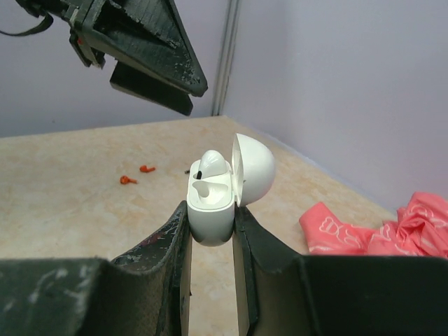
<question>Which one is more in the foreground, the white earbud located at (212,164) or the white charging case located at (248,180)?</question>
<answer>white charging case</answer>
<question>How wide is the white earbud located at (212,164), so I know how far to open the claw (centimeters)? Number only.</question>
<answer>1.3</answer>
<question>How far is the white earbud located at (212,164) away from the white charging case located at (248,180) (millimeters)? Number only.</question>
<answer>26</answer>
